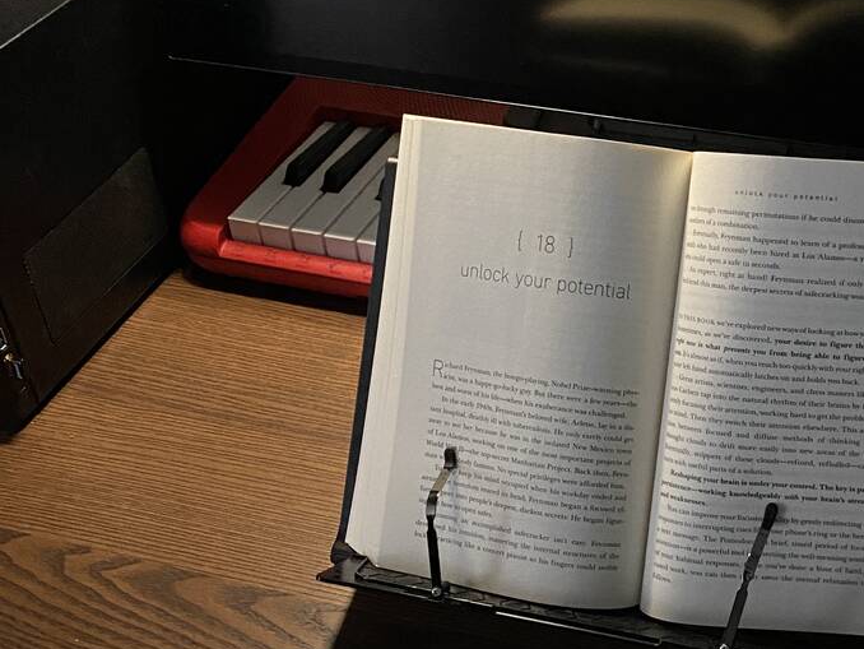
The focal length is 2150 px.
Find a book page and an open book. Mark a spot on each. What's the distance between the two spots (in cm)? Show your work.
Book page: at (520, 358), depth ~ 101.9 cm
Open book: at (670, 375), depth ~ 101.5 cm
Gap in the image plane ~ 7.2 cm
Depth gap = 101.9 - 101.5 = 0.4 cm
Total distance = sqrt(gap in the image plane**2 + depth gap**2) = sqrt(7.2**2 + 0.4**2) = 7.2 cm
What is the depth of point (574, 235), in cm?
101.0
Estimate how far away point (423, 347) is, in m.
1.034
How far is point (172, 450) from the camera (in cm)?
115.2
